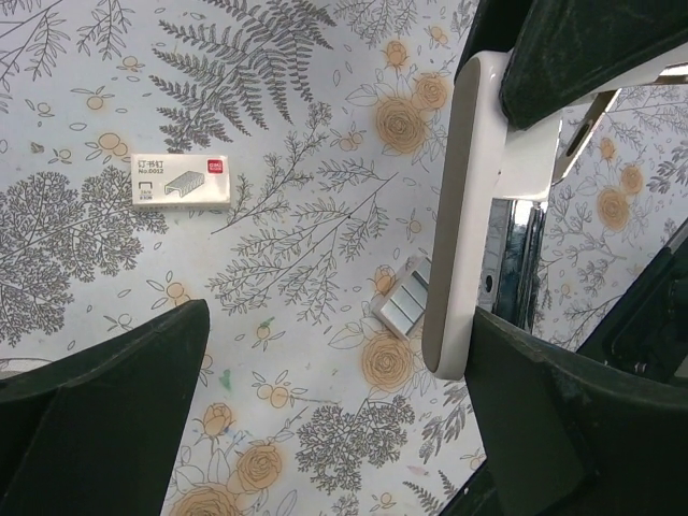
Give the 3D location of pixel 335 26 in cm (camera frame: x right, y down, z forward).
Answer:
(0.0, -17.1, 30.4)

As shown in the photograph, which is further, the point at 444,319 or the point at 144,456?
the point at 444,319

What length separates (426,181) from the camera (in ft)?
1.034

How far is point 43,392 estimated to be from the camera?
69mm

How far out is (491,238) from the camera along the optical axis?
132 millimetres

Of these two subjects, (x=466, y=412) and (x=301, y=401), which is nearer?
(x=301, y=401)

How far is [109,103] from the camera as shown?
24.8 centimetres

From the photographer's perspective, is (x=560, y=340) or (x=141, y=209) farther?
(x=560, y=340)

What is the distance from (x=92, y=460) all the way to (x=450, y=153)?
12.3 cm

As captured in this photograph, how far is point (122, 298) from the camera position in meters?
0.240

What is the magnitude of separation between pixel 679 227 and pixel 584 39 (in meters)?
0.406

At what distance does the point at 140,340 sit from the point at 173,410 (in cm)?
2.8

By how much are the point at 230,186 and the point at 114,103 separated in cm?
8.2

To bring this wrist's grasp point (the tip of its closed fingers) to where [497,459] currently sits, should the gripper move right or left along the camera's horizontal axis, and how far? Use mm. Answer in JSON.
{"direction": "right", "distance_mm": 45}

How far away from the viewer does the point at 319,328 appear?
10.88 inches

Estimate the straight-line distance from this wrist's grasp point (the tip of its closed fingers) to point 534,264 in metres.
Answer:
0.069

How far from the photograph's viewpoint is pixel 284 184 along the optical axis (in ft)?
0.913

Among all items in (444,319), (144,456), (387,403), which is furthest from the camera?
(387,403)

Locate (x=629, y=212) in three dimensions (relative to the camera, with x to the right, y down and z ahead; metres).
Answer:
(0.272, -0.046, 0.385)

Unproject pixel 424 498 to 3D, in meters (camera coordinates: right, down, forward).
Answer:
(0.061, 0.163, 0.289)

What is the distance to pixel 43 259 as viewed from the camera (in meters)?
0.229

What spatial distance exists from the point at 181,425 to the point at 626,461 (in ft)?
0.365

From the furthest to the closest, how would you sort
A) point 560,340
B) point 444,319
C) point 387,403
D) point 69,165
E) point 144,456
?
point 560,340, point 387,403, point 69,165, point 444,319, point 144,456

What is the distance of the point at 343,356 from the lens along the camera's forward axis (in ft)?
0.918

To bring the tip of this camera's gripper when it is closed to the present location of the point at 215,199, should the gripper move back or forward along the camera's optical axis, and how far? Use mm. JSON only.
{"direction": "forward", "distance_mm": 98}

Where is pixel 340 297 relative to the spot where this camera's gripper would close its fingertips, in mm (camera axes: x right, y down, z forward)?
(4, 6, 134)

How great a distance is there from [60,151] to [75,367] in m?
0.201
